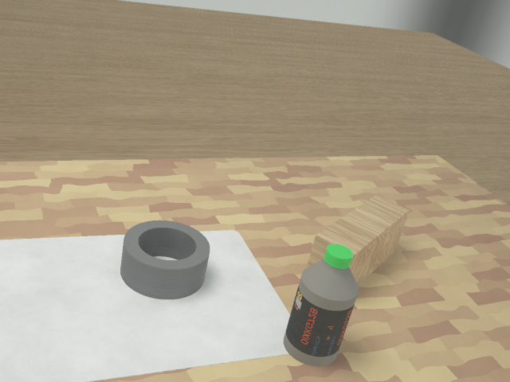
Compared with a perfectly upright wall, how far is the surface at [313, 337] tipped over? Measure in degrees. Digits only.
0
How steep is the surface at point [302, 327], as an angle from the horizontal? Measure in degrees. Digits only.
90
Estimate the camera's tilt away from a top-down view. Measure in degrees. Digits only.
63
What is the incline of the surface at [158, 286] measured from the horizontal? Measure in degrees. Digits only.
90
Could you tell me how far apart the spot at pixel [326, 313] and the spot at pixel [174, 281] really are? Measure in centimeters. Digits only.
19.8
